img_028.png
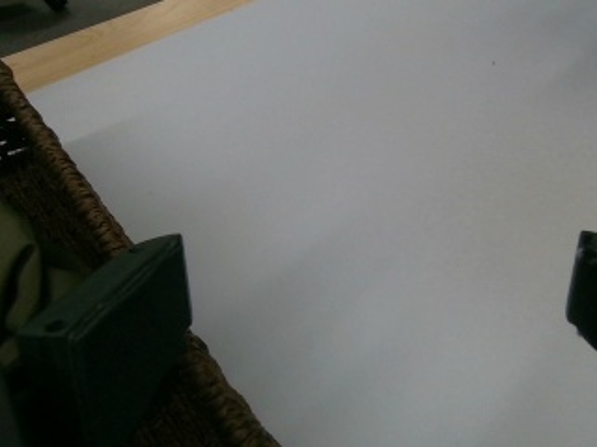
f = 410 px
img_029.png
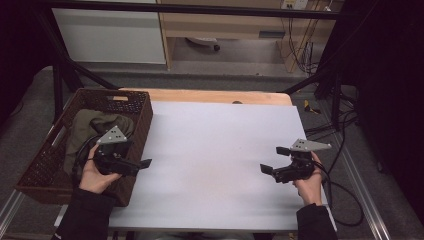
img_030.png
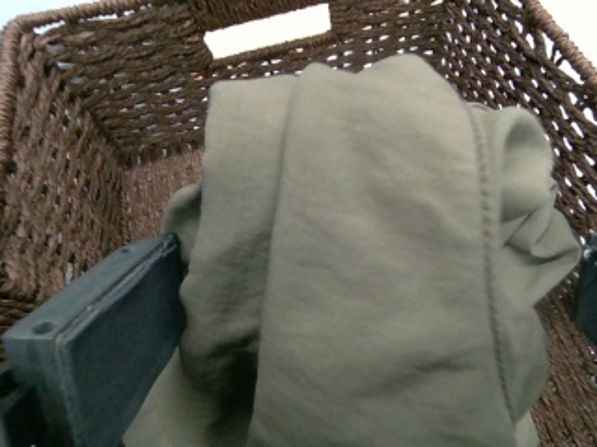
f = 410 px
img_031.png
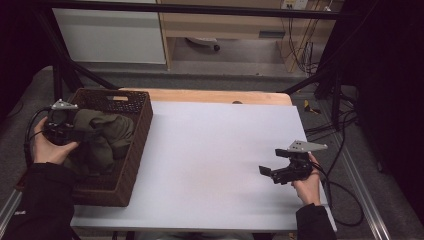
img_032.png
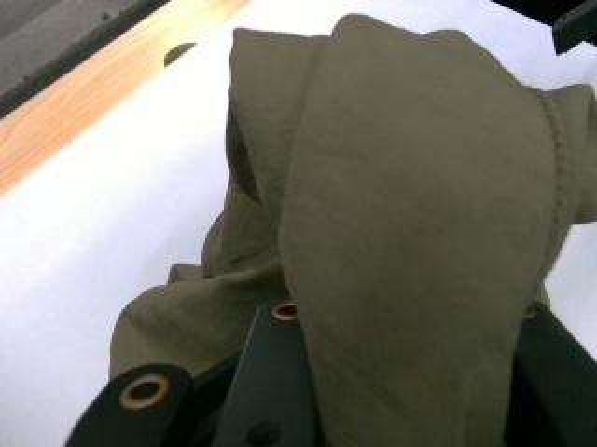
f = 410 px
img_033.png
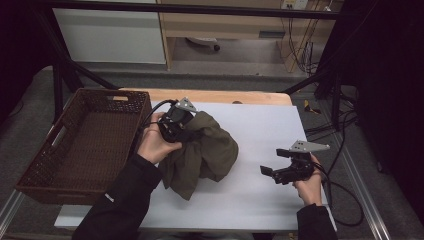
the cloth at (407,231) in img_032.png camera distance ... 6.2 cm
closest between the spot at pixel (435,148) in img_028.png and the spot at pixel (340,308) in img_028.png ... The spot at pixel (340,308) in img_028.png
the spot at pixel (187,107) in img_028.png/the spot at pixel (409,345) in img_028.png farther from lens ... The spot at pixel (187,107) in img_028.png
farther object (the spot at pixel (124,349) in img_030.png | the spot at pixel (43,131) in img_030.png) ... The spot at pixel (43,131) in img_030.png
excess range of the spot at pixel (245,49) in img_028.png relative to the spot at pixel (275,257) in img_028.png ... 12.4 cm
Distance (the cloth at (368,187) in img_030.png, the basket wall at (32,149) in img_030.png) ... 19.6 cm
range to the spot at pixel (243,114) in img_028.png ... 33.0 cm
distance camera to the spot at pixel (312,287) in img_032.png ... 6.7 cm
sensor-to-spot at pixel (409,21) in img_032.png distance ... 42.4 cm
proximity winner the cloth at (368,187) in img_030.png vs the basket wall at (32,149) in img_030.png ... The cloth
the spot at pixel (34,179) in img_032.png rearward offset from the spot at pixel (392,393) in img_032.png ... 29.9 cm
